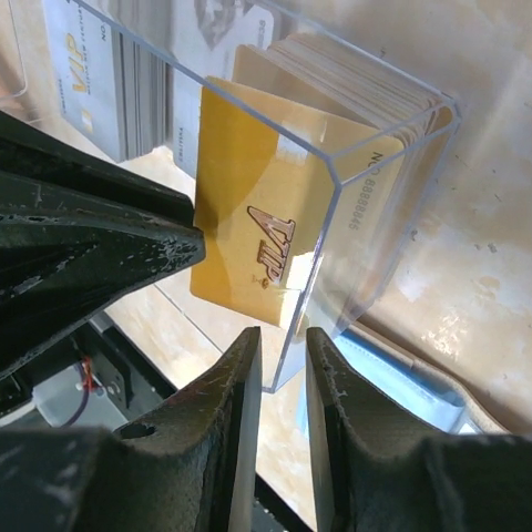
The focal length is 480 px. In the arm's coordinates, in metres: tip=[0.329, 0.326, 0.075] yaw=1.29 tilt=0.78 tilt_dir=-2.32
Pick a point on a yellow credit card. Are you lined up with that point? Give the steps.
Yellow credit card: at (265, 185)
Going straight down, the gripper lands at: (331, 301)
Error right in the image ≈ -0.013 m
Error up in the image ≈ 0.043 m
Image right, in the arm's axes = (cos(yaw), sin(yaw)) = (cos(1.29), sin(1.29)) = (0.277, 0.961)
Image up, in the arm's axes = (-sin(yaw), cos(yaw)) = (-0.961, 0.277)
Move = error right × image right + error up × image up = -0.013 × (0.277, 0.961) + 0.043 × (-0.961, 0.277) = (-0.045, -0.001) m
New position = tip + move = (0.329, 0.326) + (-0.045, -0.001) = (0.284, 0.325) m
Length of the move = √((-0.045)² + (-0.001)²) = 0.045 m
Lined up (within 0.02 m)? 0.045 ≥ 0.02, so no
